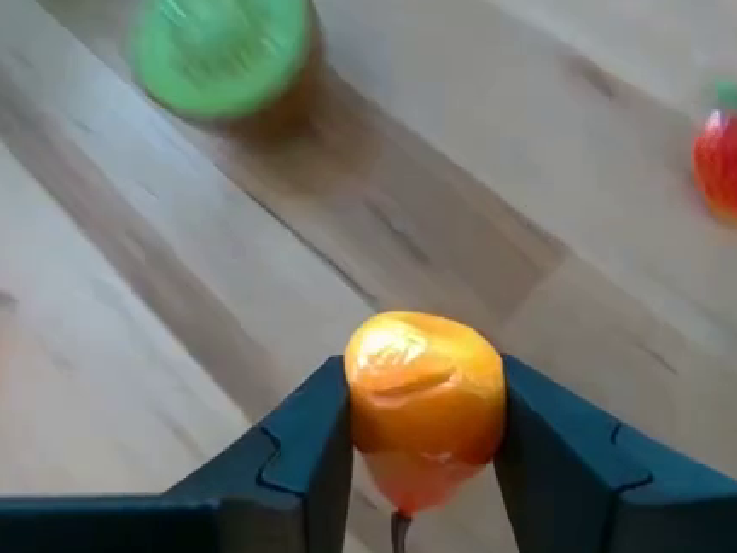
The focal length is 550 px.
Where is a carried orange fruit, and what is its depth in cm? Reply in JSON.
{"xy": [422, 362], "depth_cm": 9.0}
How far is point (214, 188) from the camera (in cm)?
16.4
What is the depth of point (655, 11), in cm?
14.4
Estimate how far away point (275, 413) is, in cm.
7.7
